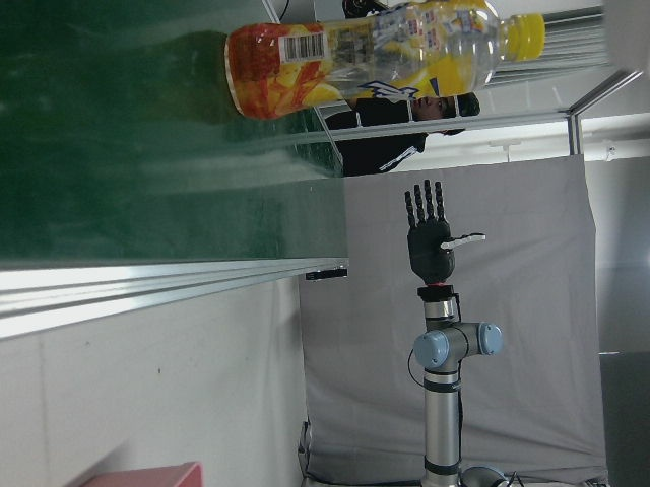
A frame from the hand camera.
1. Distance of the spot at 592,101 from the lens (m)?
1.343
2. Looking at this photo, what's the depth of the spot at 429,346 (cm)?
100.7
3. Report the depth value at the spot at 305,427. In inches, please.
58.0
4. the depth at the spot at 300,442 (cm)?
140.4
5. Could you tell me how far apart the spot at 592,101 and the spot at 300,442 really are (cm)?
131.4
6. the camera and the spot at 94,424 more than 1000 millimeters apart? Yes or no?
no
